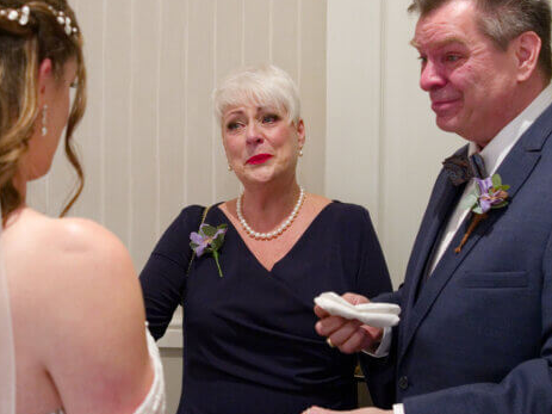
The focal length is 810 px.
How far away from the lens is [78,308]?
104 centimetres

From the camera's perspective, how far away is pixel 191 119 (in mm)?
2790

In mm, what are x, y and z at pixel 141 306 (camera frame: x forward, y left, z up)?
(1111, 185, -136)

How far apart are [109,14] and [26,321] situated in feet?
6.39

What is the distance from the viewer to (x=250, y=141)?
96.1 inches

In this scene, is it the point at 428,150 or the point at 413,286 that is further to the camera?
the point at 428,150

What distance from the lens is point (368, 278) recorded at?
2372 millimetres

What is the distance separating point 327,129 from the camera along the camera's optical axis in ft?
8.71

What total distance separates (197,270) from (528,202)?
3.68 ft

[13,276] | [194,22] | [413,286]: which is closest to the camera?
[13,276]

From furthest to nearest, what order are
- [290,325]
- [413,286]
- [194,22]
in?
[194,22], [290,325], [413,286]

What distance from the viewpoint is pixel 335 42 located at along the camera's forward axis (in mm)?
2631

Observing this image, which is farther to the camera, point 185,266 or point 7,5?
point 185,266

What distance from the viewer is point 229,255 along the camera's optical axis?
2.42m

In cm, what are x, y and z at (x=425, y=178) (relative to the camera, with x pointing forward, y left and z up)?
(264, -48, 9)

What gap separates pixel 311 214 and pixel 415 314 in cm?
76

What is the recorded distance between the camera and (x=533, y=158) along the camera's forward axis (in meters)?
1.68

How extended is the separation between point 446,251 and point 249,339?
0.77 meters

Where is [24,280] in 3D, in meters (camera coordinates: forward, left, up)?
(1.04, 0.32, -0.10)

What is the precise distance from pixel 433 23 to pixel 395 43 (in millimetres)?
809

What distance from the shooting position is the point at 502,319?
5.28ft

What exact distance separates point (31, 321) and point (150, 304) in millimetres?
1392

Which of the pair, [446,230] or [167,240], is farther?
[167,240]
